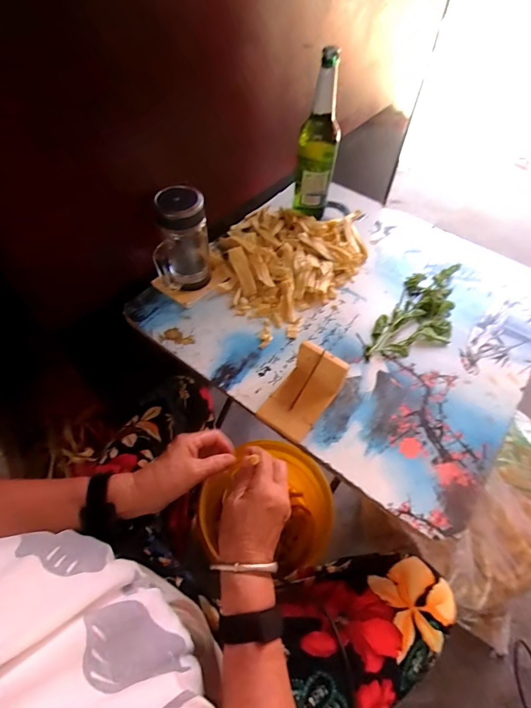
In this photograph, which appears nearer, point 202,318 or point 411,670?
point 411,670

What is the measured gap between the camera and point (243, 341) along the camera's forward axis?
606mm

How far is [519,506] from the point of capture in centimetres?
67.5

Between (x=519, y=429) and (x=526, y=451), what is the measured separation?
1.68 inches

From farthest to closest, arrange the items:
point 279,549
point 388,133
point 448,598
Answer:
point 388,133, point 279,549, point 448,598

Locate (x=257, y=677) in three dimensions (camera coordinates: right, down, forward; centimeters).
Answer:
(-0.7, 28.3, 31.7)

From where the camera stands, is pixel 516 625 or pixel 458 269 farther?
pixel 516 625

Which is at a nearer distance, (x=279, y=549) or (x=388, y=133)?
(x=279, y=549)

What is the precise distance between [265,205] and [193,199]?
23.1 cm

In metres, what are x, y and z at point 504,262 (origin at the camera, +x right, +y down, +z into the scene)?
(0.489, -0.188, 0.742)

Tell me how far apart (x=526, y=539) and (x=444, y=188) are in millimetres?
1813

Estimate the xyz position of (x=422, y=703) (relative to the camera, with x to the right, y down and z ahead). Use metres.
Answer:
(0.321, 0.715, 0.742)

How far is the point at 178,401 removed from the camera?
2.014ft

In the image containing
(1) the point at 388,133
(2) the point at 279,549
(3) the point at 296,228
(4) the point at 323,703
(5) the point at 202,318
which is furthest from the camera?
(1) the point at 388,133

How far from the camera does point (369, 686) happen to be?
40.9 centimetres

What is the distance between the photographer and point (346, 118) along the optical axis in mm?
976

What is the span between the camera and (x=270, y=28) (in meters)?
0.652

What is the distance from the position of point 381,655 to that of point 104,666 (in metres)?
0.323

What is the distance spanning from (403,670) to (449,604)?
96 mm

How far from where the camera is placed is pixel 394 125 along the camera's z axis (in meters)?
1.243

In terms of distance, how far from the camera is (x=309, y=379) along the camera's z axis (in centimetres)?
51.7

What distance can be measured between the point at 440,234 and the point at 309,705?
82.5 cm

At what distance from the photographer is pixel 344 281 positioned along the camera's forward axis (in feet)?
2.267
